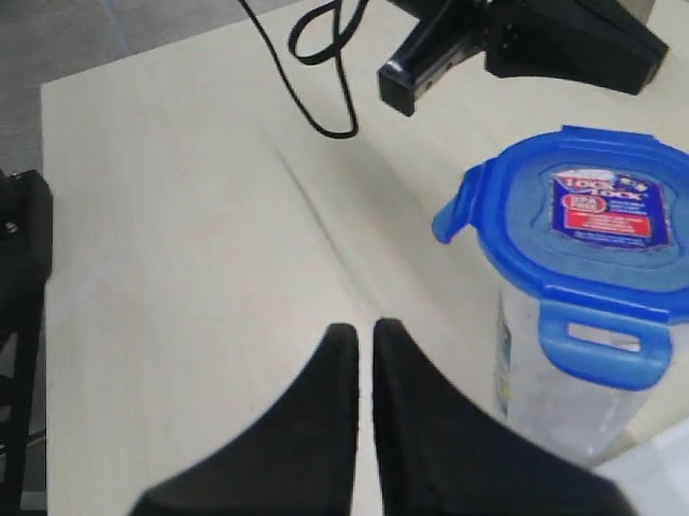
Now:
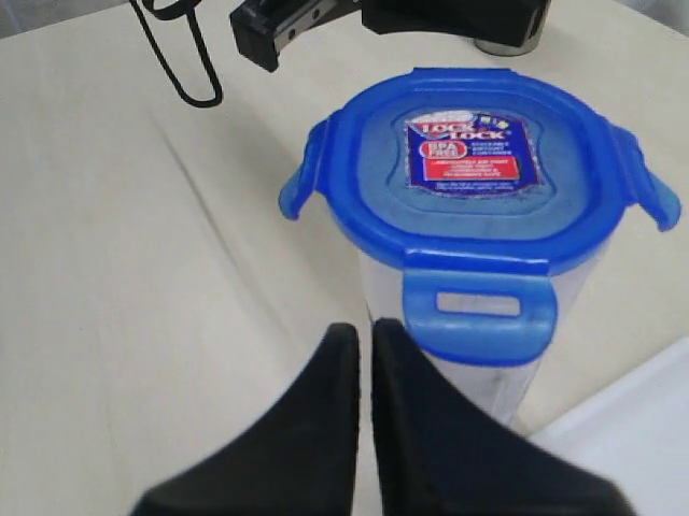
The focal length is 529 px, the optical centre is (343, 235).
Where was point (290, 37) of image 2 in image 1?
[426, 87]
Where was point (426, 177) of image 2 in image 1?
[567, 225]
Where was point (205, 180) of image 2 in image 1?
[317, 195]
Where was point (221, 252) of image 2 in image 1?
[335, 262]
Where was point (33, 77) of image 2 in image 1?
[162, 97]
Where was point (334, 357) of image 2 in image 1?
on the gripper
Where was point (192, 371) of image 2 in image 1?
hidden
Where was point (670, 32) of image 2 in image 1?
out of view
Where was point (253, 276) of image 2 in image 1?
[365, 285]
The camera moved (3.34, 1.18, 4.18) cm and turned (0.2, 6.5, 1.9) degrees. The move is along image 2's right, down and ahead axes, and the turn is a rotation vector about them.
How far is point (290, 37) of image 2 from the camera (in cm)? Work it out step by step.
In image 1: (426, 87)
Lens distortion: small
Without the rotation = (426, 87) rotated by (-0.2, -6.5, -1.9) degrees = (360, 89)
Disparity in x = 360 - 290 = 70 px
Pixels from centre = 360 - 343 = 17 px
Depth = (focal length * move right - pixels from centre * move ahead) / disparity = (529 * 3.34 - 17 * 4.18) / 70 = (1766.86 - 71.06) / 70 = 1695.8 / 70 = 24.2 cm
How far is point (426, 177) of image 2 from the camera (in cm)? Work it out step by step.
In image 1: (567, 225)
Lens distortion: small
Without the rotation = (567, 225) rotated by (-0.2, -6.5, -1.9) degrees = (499, 221)
Disparity in x = 499 - 426 = 73 px
Pixels from centre = 499 - 343 = 156 px
Depth = (focal length * move right - pixels from centre * move ahead) / disparity = (529 * 3.34 - 156 * 4.18) / 73 = (1766.86 - 652.08) / 73 = 1114.78 / 73 = 15.3 cm
